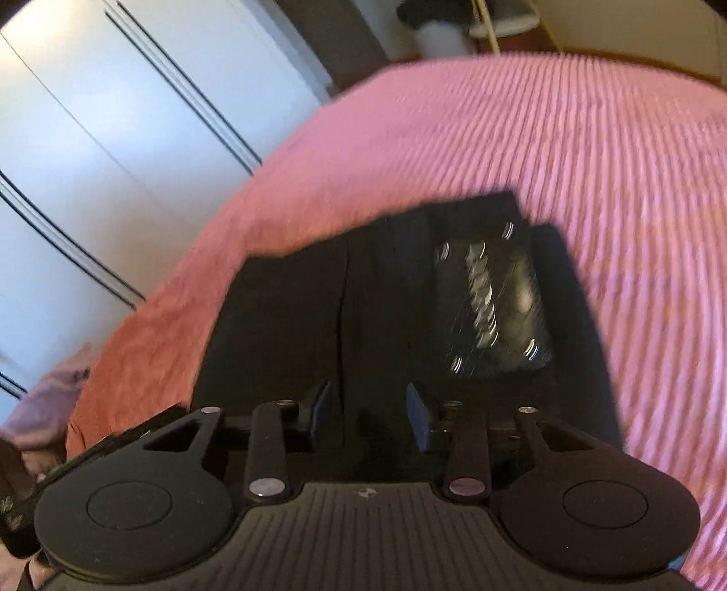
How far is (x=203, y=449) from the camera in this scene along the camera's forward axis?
6.6cm

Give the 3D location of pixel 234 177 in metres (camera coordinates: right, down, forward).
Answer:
(-0.593, -0.582, 1.333)

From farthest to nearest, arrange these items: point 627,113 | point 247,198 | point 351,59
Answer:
point 351,59 → point 247,198 → point 627,113

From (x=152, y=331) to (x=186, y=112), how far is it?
108.7cm

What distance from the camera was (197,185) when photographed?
1.250 m

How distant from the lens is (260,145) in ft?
4.381

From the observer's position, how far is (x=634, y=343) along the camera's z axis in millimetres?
166

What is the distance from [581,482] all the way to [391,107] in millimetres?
584

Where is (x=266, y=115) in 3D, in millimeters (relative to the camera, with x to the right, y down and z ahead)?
(-457, -867, 1289)

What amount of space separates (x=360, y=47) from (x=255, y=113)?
1592 millimetres

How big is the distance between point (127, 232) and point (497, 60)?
1.421 m

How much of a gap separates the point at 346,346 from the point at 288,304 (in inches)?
2.94

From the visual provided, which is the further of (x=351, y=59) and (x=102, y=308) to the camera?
(x=351, y=59)

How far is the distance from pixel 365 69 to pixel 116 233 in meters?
2.314

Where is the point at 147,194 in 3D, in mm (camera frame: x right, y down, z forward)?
(-917, -477, 1133)

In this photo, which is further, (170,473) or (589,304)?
(589,304)

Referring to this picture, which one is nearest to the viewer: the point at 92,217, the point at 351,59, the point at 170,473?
the point at 170,473

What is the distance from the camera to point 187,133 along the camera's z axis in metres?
1.128

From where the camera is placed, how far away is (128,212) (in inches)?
43.74

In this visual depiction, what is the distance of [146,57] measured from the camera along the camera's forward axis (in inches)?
33.85

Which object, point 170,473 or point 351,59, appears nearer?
point 170,473

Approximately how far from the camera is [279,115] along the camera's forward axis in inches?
52.21

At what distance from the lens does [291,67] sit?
49.17 inches
